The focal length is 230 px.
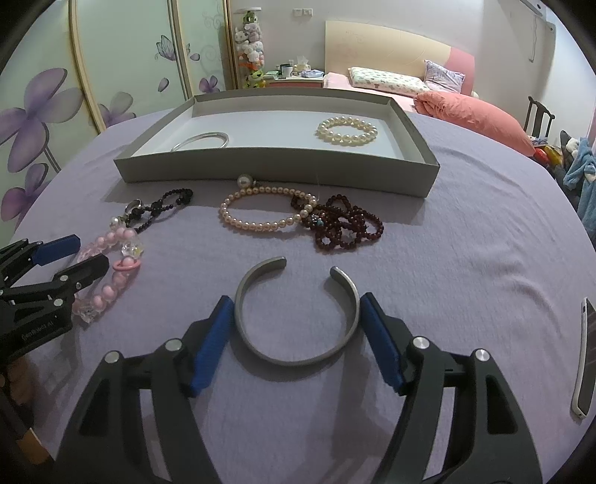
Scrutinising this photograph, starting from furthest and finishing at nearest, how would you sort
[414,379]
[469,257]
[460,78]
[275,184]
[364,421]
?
[460,78]
[275,184]
[469,257]
[364,421]
[414,379]

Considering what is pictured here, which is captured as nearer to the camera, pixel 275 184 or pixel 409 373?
pixel 409 373

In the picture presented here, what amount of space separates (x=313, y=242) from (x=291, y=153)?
6.9cm

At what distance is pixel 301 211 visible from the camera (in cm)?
15.3

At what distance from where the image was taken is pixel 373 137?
0.770 ft

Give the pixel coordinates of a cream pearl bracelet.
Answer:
[346,130]

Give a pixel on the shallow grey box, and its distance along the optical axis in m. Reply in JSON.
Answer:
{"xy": [276, 171], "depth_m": 0.178}

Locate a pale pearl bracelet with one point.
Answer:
[261, 223]

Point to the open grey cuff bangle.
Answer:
(298, 357)

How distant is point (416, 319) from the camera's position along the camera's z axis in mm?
114

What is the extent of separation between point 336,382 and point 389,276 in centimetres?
7.0

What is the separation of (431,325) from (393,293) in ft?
0.103

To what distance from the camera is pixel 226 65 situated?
155.1cm

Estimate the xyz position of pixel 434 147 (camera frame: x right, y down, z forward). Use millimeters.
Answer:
(179, -124, 240)

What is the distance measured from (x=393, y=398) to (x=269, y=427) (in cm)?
6.3

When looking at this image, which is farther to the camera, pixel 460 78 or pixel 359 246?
pixel 460 78

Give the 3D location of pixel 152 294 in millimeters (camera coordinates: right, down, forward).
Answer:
(-94, 34, 126)

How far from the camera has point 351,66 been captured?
1.525m

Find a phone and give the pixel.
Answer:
(585,357)

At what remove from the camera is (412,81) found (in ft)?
4.349

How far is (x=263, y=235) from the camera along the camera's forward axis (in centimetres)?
15.4

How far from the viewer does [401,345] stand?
7.4 centimetres

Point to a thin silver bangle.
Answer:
[203,140]
